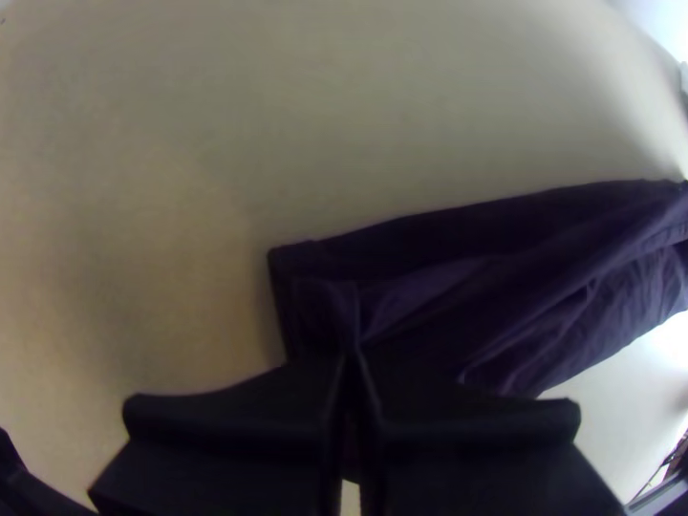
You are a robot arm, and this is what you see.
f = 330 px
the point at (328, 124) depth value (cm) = 16.4
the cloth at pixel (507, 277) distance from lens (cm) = 17.6
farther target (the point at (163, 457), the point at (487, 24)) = point at (487, 24)
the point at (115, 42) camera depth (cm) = 13.7
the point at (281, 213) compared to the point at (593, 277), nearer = point at (281, 213)
